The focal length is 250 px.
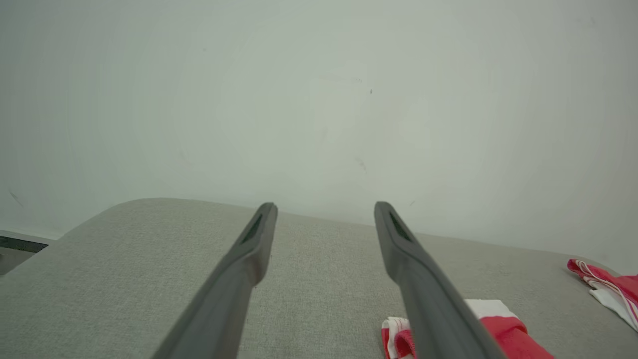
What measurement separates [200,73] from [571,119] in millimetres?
851

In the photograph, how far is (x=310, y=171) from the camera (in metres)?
0.58

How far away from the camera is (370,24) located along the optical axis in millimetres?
478

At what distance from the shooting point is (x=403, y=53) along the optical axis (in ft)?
1.63

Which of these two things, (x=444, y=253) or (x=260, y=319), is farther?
(x=444, y=253)

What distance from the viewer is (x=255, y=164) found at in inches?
22.39

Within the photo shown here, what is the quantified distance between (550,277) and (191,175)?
2.376 feet

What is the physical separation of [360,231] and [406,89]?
1.050 feet

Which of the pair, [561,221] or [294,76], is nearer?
[294,76]

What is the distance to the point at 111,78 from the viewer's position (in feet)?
1.66

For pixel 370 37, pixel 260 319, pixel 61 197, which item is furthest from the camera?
pixel 61 197

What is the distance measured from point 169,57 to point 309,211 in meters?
0.46

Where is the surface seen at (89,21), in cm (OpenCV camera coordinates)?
(-45.6, -30.3, 46.7)

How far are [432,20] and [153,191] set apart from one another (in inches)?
28.82

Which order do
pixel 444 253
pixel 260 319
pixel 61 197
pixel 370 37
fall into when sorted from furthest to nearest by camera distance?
pixel 61 197
pixel 370 37
pixel 444 253
pixel 260 319

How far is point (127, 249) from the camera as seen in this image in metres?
0.29

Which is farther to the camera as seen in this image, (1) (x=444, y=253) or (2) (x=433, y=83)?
(2) (x=433, y=83)

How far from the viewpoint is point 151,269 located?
26.7cm

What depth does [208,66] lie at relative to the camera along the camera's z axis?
0.50 meters

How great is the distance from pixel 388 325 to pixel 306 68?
0.46 m

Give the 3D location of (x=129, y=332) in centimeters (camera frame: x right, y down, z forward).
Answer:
(-15.8, 13.7, 19.9)

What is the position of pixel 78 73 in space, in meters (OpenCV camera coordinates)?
(-0.510, -0.212, 0.501)

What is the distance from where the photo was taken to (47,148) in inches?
21.98
